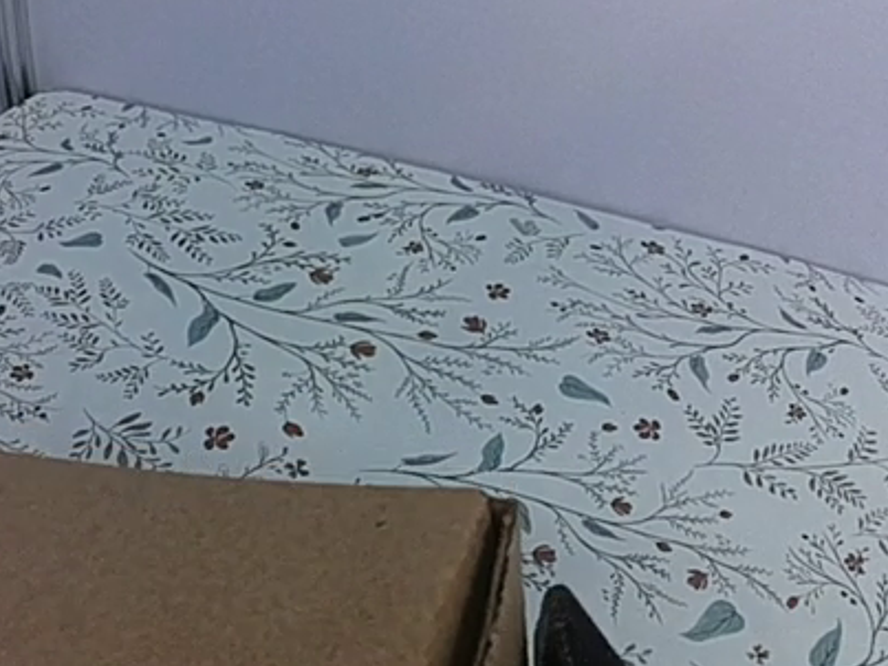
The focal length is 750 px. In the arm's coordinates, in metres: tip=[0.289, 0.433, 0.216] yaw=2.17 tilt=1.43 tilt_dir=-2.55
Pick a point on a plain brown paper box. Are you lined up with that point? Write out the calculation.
Plain brown paper box: at (254, 629)
Spot straight below the gripper: (415, 621)
Offset right in the image ~ -0.017 m
Offset up in the image ~ -0.015 m
Image right, in the arm's axes = (cos(yaw), sin(yaw)) = (cos(2.17), sin(2.17)) = (-0.564, 0.826)
Image up, in the arm's axes = (-sin(yaw), cos(yaw)) = (-0.826, -0.564)
Move = offset right * image right + offset up * image up = -0.017 * (-0.564, 0.826) + (-0.015) * (-0.826, -0.564) = (0.022, -0.006) m
Target = tip + move = (0.289, 0.433) + (0.022, -0.006) = (0.311, 0.427) m
Length of the move = sqrt(0.022**2 + (-0.006)**2) = 0.023 m
Lined up (within 0.02 m)? 0.023 >= 0.02, so no
